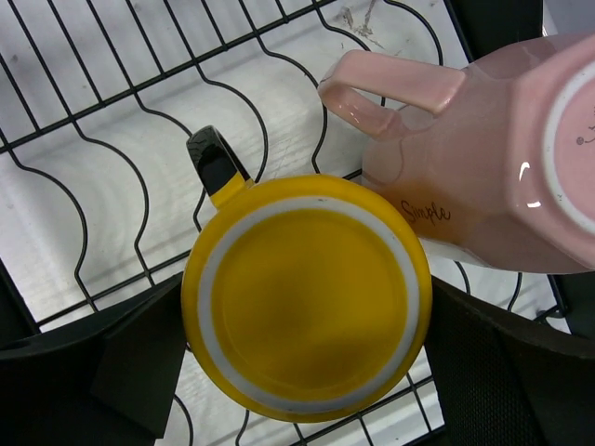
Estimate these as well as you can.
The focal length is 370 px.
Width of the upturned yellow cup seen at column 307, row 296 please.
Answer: About 7.7 cm across.
